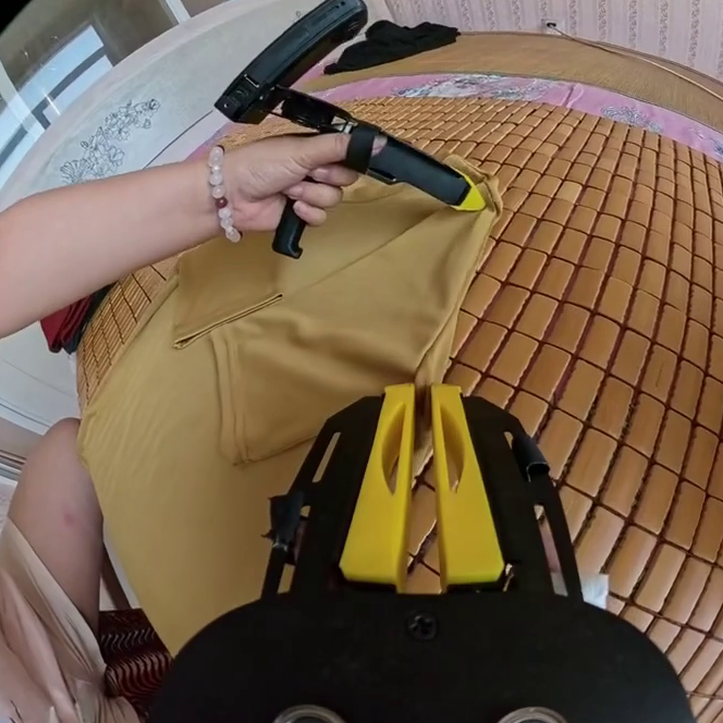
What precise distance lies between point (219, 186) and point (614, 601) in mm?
341

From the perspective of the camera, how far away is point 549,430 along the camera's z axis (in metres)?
0.139

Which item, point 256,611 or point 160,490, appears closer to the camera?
point 256,611

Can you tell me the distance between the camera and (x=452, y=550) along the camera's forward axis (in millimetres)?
56

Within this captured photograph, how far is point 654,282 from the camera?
5.74 inches

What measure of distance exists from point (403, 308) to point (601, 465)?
161 mm

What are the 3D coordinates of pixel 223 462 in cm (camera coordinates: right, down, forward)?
(-10.7, 7.3, 21.6)

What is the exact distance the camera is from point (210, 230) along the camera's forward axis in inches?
8.39

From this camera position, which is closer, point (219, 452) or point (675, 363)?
point (675, 363)

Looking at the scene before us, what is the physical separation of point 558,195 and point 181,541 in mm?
433

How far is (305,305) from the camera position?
25.7 centimetres

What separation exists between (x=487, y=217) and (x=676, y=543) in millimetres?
262

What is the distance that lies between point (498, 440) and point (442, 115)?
1.623 ft

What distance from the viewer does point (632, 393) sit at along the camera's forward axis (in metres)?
0.127

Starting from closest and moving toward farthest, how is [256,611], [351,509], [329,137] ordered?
[256,611] → [351,509] → [329,137]

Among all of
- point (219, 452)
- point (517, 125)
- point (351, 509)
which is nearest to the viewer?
point (351, 509)

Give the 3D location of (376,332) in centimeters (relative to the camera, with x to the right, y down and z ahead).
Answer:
(1.0, -2.0, 21.2)

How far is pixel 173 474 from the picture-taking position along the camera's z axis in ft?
0.763

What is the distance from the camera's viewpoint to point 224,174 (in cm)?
18.5

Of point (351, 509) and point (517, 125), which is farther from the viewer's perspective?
point (517, 125)

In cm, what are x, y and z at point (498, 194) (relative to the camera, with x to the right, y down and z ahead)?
(11.3, -15.0, 23.0)

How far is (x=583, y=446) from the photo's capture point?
12.7 cm

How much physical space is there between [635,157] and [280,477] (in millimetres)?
465
